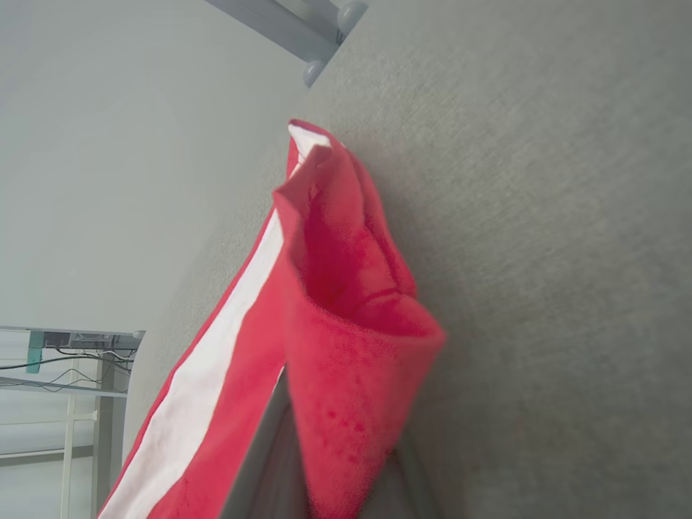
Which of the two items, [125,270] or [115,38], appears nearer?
[115,38]

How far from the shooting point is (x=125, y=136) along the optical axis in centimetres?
52.9

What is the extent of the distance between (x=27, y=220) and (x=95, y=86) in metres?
0.334

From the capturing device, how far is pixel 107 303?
0.900 meters

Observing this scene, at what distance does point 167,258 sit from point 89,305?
0.973 feet

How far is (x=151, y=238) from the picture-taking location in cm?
74.0

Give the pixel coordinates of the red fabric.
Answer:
(351, 375)

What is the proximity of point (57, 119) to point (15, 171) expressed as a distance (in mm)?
137

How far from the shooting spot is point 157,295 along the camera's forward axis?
0.931 meters

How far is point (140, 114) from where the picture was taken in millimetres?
505

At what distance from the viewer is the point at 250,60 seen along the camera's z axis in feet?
1.569

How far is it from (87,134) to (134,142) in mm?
62

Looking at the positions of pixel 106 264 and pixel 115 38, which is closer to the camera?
pixel 115 38

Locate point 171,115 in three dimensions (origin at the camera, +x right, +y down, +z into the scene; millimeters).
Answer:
(-255, -209, 517)

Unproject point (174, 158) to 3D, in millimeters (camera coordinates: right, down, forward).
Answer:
(-283, -166, 582)

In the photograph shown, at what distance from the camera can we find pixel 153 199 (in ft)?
2.119

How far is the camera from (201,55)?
0.459 meters

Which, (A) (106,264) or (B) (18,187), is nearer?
(B) (18,187)
